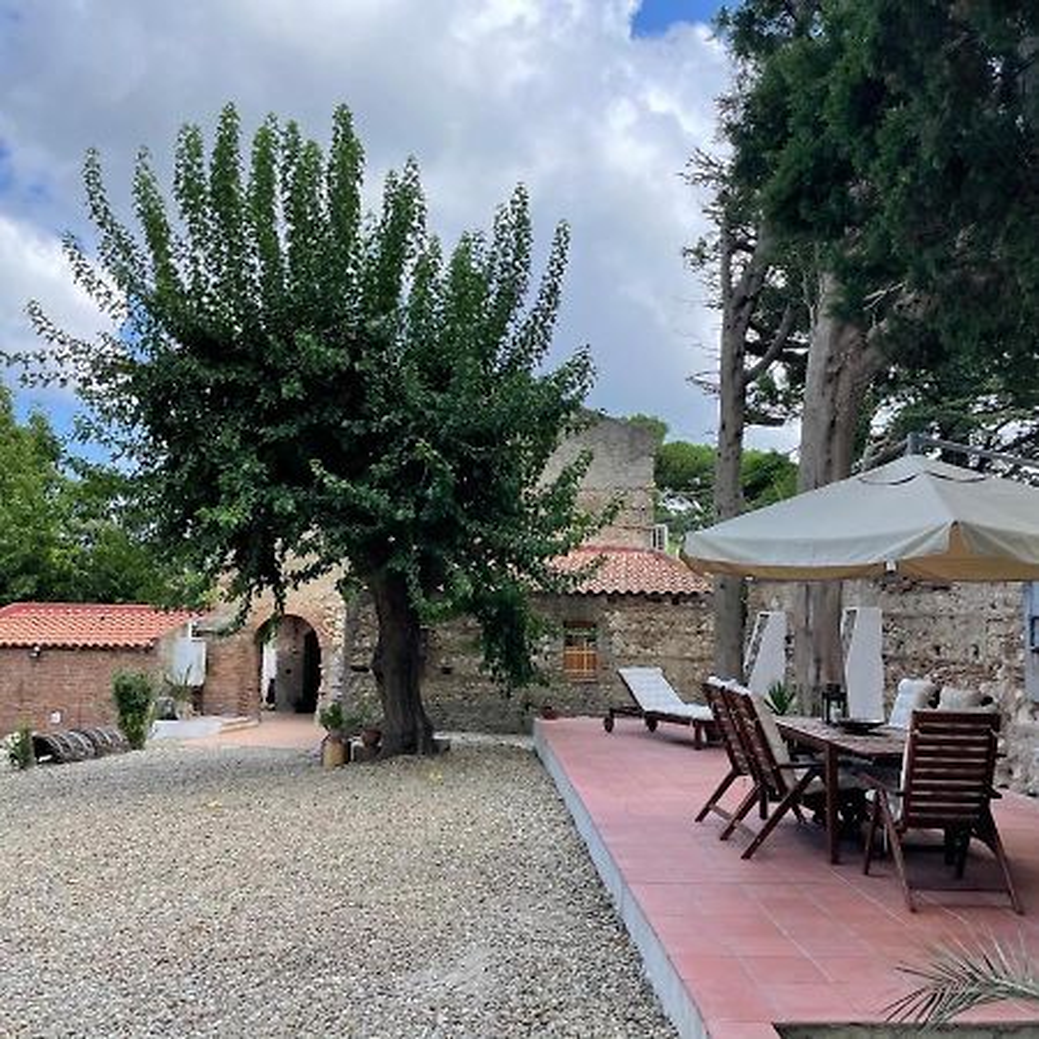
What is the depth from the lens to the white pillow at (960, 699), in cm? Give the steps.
Opposite edges: (939, 696), (981, 701)
Actual span parallel to the image plane ~ 27.3 cm
Span in pixels = sqrt((981 - 939)**2 + (701 - 696)**2) = 42 px
Focal length ~ 1100 px
Depth = focal length * actual span / span in pixels = 1100 * 27.3 / 42 = 715.0 cm
